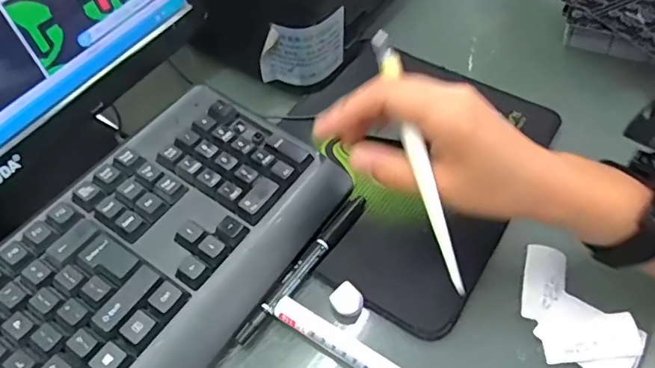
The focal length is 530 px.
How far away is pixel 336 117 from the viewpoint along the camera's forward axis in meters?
0.309

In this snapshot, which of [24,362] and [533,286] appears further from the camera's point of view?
[533,286]

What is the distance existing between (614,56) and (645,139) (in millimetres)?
268

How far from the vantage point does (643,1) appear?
51.3cm

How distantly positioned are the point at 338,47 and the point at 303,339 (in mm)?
260

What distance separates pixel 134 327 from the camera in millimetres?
323

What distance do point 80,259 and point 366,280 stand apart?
192 mm

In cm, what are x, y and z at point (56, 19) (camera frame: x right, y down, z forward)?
(-17.7, -10.8, 34.3)

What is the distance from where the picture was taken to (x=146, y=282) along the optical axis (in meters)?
0.341

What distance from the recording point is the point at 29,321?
12.61 inches

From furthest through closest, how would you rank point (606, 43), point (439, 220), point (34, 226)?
point (606, 43), point (34, 226), point (439, 220)

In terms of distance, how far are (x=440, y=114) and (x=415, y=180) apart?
0.040 m

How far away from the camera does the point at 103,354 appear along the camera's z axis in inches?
12.34

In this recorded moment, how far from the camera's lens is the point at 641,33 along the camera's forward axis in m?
0.483

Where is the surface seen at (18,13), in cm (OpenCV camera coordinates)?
(-19.0, -10.4, 32.3)

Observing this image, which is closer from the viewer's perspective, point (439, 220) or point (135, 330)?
point (439, 220)

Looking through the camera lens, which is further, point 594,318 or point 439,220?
point 594,318

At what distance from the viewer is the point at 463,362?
0.337 metres

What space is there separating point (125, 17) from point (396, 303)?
28.3 cm

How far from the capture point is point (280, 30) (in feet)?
1.416

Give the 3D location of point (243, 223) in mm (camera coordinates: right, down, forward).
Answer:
(-60, 28, 374)

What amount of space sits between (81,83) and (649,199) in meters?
0.373

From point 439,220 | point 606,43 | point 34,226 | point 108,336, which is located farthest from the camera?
point 606,43
